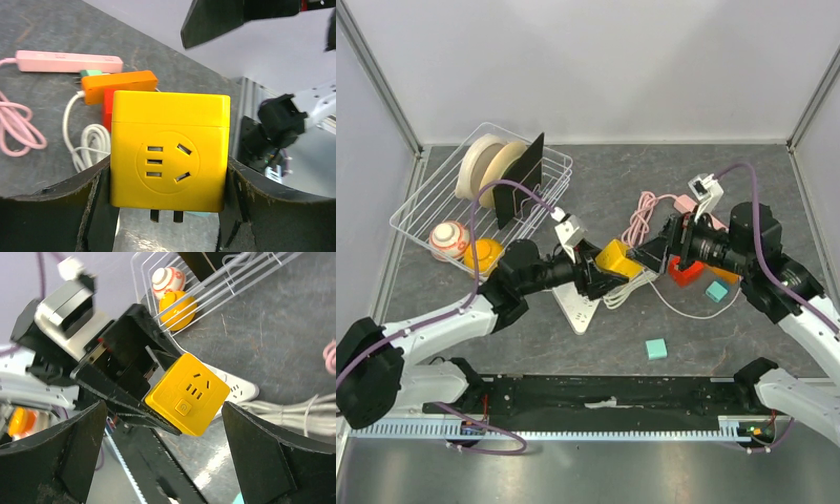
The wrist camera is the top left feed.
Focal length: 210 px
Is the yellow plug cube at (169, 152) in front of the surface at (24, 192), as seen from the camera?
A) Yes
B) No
A) Yes
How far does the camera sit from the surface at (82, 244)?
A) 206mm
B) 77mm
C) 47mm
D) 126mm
B) 77mm
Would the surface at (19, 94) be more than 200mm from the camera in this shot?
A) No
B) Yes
B) Yes
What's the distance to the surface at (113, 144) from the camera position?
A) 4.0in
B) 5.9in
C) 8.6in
A) 4.0in
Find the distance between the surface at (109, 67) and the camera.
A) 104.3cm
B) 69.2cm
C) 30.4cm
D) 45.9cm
D) 45.9cm
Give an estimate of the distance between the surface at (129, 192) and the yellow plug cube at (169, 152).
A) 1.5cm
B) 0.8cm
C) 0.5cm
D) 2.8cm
D) 2.8cm
